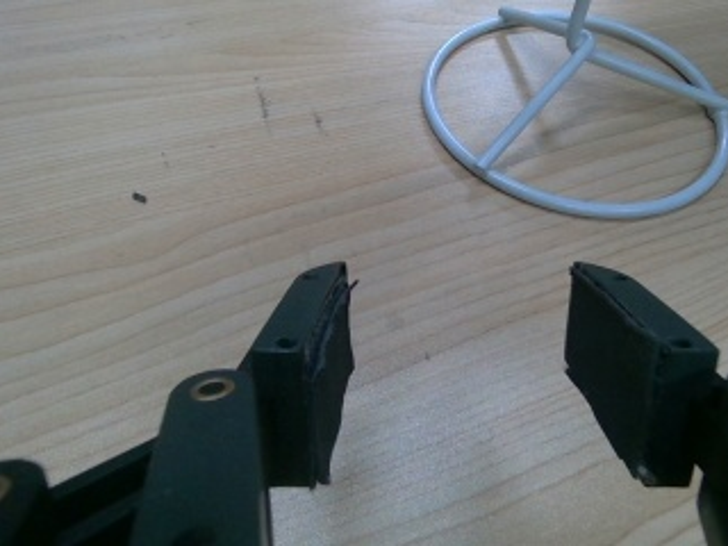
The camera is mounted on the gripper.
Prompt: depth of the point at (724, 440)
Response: 6.1 cm

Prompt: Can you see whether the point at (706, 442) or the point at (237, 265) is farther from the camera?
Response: The point at (237, 265)

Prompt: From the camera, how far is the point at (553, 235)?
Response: 17.5 cm

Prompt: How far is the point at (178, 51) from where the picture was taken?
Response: 23.9 cm

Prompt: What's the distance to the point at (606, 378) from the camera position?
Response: 8.2 cm

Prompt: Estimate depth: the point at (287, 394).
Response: 7.2 cm

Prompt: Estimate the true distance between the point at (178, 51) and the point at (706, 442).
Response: 25.5 cm

